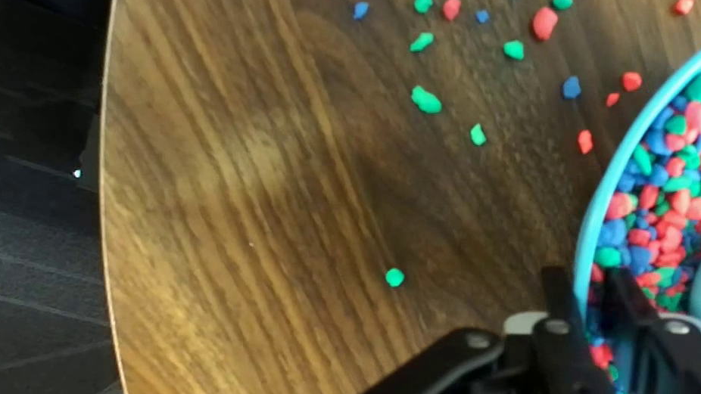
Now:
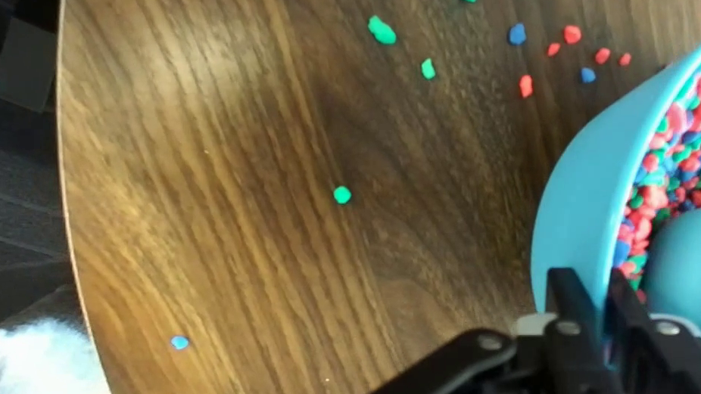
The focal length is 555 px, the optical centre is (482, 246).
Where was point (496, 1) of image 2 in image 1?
[546, 55]
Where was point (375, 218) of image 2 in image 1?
[431, 299]
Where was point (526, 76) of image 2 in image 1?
[584, 131]
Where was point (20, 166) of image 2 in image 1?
hidden
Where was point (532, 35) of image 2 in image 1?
[587, 87]
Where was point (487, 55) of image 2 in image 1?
[540, 113]
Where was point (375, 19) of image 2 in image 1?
[418, 89]
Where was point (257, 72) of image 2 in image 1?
[300, 158]
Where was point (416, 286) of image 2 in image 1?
hidden
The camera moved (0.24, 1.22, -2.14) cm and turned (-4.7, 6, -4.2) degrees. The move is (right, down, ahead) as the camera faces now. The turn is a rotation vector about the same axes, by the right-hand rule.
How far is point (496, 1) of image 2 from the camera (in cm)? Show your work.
Match in image 1: (546, 55)
Lens distortion: small
Corrected for the turn = (546, 55) rotated by (4.7, -6, 4.2) degrees = (505, 8)
Disparity in x = 505 − 496 = 9 px, too small to triangulate
Depth ≈ 22.2 cm
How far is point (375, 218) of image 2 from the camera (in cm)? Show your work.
Match in image 1: (431, 299)
Lens distortion: small
Corrected for the turn = (431, 299) rotated by (4.7, -6, 4.2) degrees = (370, 248)
Disparity in y = 248 − 218 = 30 px
Pixels from centre = 248 − 246 = 2 px
Depth = (focal length × move down − pixels from centre × move ahead) ÷ disparity = (555 × 1.22 − 2 × (-2.14)) ÷ 30 = (677.1 − (-4.28)) ÷ 30 = 681.38 ÷ 30 = 22.7 cm
